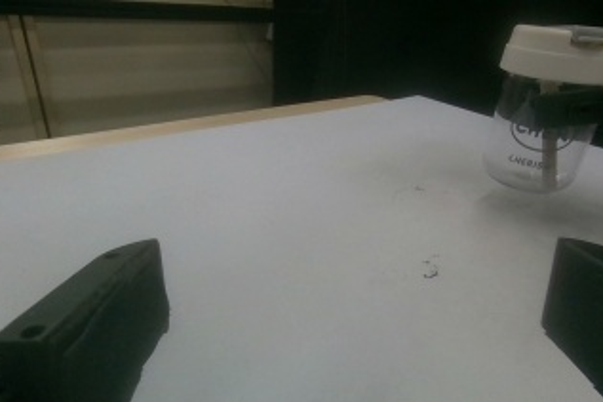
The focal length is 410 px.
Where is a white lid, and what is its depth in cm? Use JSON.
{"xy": [575, 54], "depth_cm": 26.6}
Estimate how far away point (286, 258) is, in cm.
26.3
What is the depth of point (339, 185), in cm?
36.4
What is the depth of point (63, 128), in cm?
137.6
